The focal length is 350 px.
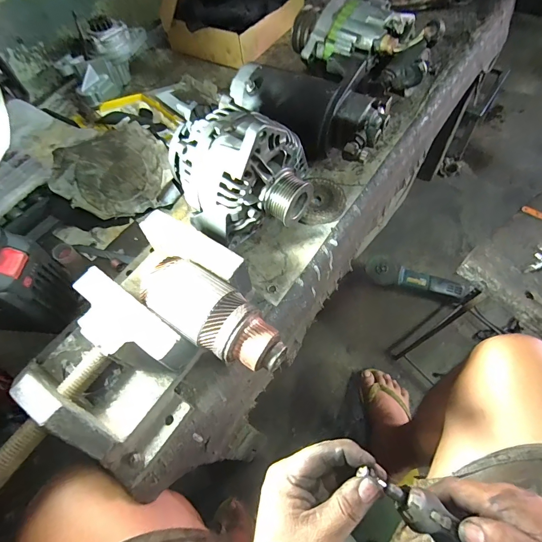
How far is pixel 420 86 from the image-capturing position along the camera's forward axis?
0.686 meters

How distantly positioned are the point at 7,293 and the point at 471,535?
475 mm

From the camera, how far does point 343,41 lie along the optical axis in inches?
22.94

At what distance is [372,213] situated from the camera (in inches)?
24.36

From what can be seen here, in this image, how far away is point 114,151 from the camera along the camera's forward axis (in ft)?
1.777

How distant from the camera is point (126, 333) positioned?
363 millimetres

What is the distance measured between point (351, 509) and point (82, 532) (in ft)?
0.855

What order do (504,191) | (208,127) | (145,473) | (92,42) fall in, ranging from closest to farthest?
(145,473), (208,127), (92,42), (504,191)

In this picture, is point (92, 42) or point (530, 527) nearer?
point (530, 527)

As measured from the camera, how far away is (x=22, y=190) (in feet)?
1.745

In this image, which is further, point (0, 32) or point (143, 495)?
point (0, 32)

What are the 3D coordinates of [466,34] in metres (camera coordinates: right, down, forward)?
(0.428, -0.518, 0.770)

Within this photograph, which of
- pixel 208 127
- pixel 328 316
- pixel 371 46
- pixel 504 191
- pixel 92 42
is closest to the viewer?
pixel 208 127

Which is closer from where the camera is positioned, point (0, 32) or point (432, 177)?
point (0, 32)

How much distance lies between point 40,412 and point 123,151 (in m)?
0.383

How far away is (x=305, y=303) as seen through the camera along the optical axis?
0.515 meters

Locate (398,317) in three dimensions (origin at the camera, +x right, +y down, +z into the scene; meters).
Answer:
(0.367, 0.134, 1.015)

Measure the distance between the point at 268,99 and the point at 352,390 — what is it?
0.739 m

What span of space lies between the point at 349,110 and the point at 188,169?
25.3cm

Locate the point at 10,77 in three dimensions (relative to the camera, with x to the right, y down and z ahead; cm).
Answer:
(-47.3, -35.2, 63.8)

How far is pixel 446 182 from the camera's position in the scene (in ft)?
4.185

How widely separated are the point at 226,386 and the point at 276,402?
54.1 centimetres

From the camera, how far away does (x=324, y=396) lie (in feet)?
3.095
